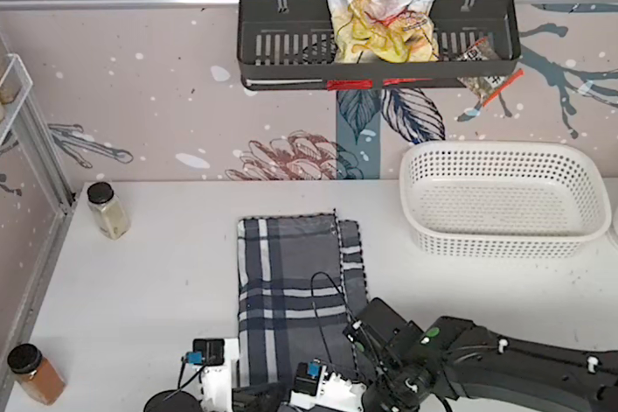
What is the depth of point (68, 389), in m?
0.975
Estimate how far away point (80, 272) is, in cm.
112.0
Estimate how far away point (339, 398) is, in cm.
78.3
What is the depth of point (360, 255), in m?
1.133
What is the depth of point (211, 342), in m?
0.738
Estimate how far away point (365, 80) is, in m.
0.921
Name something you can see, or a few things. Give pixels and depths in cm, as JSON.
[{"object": "white plastic basket", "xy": [457, 199], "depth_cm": 121.0}, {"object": "small jar pale contents", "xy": [111, 219], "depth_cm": 113.0}]
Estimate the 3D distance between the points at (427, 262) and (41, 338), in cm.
66.1
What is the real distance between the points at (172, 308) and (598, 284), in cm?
72.9
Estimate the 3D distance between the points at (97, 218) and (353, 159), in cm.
48.8
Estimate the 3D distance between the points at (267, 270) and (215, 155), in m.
0.280
